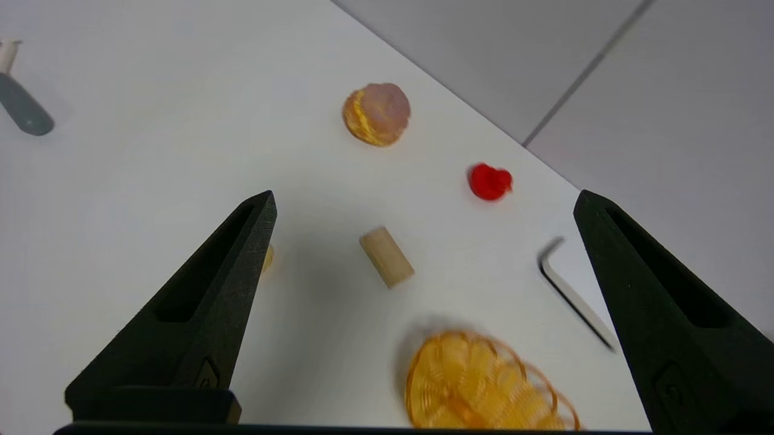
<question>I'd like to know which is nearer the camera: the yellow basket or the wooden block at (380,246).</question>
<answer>the yellow basket</answer>
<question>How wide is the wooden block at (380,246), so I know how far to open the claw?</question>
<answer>3.2 centimeters</answer>
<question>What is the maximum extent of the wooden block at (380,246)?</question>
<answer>6.2 centimeters</answer>
